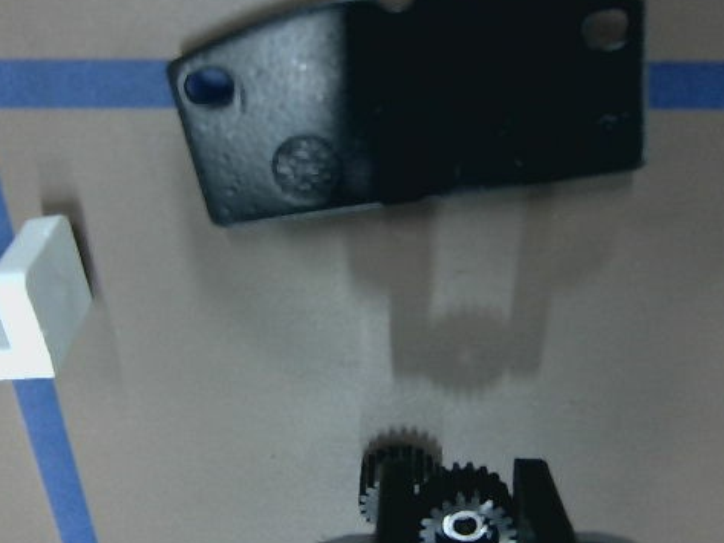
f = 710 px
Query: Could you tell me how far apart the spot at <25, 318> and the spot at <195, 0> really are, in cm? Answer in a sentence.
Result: They're about 6.9 cm apart.
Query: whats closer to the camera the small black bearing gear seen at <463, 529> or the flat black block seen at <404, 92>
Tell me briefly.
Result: Should be the flat black block.
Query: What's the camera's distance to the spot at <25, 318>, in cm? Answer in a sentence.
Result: The spot at <25, 318> sits about 14.0 cm away.
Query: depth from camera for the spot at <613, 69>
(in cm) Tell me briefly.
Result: Depth: 12.8 cm.
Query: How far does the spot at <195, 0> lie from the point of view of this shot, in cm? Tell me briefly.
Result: 13.6 cm.
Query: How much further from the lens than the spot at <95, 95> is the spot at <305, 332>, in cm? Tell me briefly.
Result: Roughly 2.6 cm.
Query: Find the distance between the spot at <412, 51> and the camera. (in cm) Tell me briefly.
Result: 12.8 cm.
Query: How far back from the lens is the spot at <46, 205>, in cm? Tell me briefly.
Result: Estimated at 15.7 cm.
